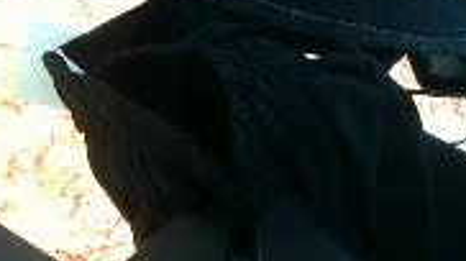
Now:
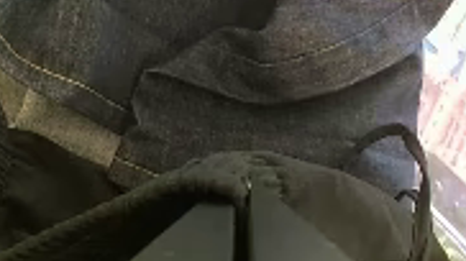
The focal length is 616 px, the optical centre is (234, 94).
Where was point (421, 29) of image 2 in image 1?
out of view
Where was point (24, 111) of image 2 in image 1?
out of view
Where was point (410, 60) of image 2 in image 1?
out of view
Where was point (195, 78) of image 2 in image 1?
out of view
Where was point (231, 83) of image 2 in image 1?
out of view
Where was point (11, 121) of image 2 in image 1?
out of view
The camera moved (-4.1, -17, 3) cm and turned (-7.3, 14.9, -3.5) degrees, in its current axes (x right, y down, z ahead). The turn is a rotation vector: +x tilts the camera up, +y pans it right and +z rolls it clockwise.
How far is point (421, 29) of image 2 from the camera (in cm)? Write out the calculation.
Match in image 1: out of view, so can't triangulate
Estimated depth ≈ 43.5 cm
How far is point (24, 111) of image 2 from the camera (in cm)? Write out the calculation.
Match in image 1: out of view, so can't triangulate
Estimated depth ≈ 35.1 cm
